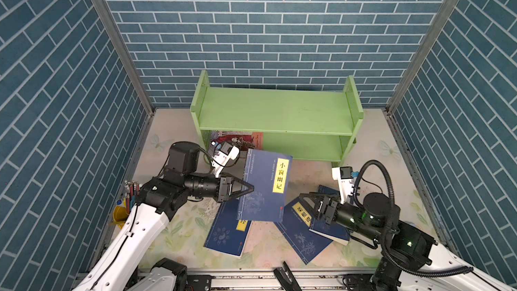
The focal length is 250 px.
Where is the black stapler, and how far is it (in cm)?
(286, 278), 76.0 cm
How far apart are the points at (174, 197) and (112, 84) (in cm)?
69.2
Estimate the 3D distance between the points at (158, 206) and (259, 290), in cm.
47.1
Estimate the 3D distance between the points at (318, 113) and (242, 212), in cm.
40.7
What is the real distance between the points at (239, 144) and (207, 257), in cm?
39.1
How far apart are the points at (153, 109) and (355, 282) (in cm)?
113.4
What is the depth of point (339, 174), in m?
0.640
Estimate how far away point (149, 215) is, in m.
0.484
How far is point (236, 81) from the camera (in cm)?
117.0
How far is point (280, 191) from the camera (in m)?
0.690
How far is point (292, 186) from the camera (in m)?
0.969
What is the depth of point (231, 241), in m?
0.829
